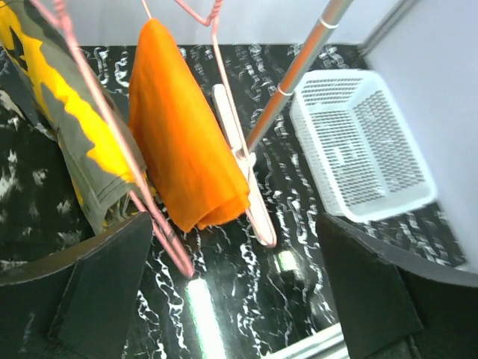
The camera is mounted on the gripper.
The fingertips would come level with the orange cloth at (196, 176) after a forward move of 157 mm.
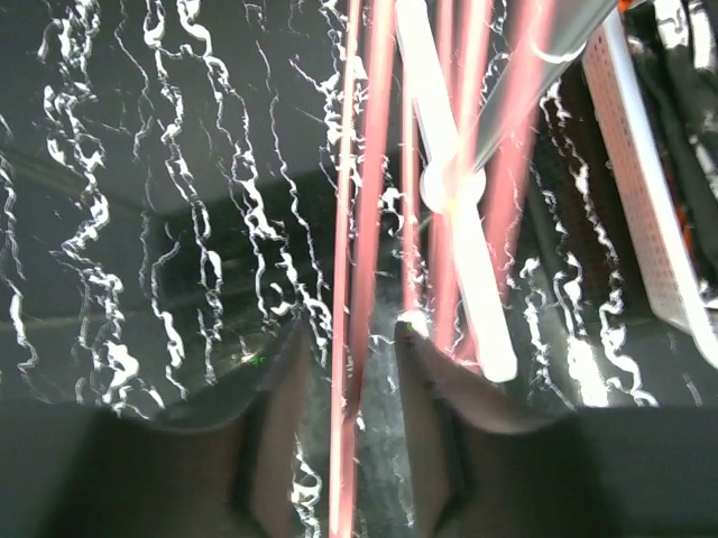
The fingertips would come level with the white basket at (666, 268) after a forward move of 152 mm.
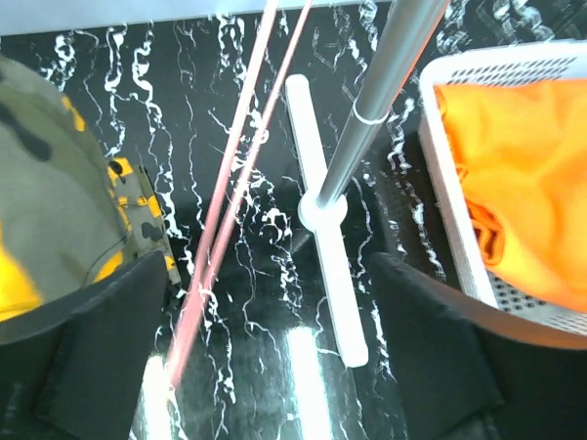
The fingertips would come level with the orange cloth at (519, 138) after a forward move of 273 mm.
